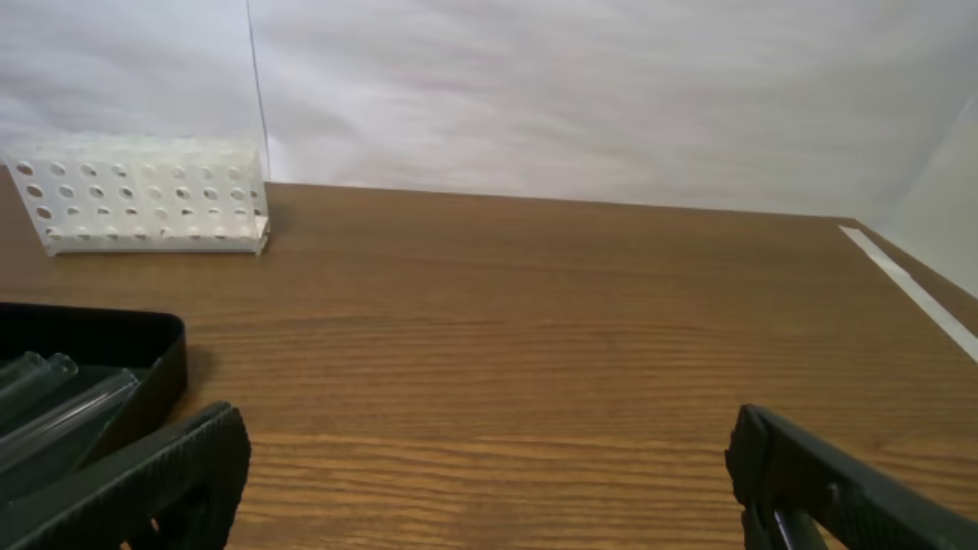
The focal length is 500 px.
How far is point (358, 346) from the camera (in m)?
0.38
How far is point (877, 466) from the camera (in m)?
0.33
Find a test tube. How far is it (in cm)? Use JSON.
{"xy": [83, 410], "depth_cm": 30.2}
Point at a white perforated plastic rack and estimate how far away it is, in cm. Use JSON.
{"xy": [119, 193], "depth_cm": 42.3}
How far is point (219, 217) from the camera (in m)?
0.44
